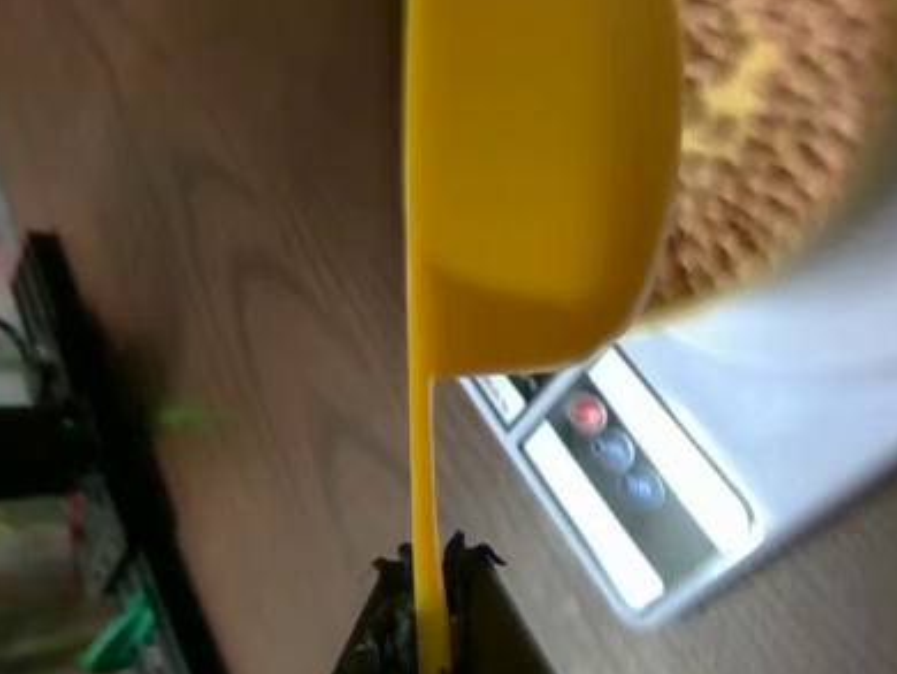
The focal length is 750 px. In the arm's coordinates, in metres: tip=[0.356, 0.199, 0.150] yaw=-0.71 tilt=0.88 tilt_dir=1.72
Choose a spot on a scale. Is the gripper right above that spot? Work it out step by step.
Scale: at (691, 442)
Spot straight below the gripper: (774, 530)
Error right in the picture ≈ -0.021 m
Error up in the picture ≈ 0.023 m
Picture right, in the arm's axes = (cos(yaw), sin(yaw)) = (cos(-0.71), sin(-0.71)) = (0.758, -0.652)
Picture up, in the arm's axes = (-sin(yaw), cos(yaw)) = (0.652, 0.758)
Move = error right · picture right + error up · picture up = -0.021 · (0.758, -0.652) + 0.023 · (0.652, 0.758) = (-0.001, 0.031) m
Goal = tip + move = (0.356, 0.199) + (-0.001, 0.031) = (0.355, 0.230) m
Distance to move = √((-0.001)² + 0.031²) = 0.031 m
Lined up (within 0.02 m)? 0.031 ≥ 0.02, so no
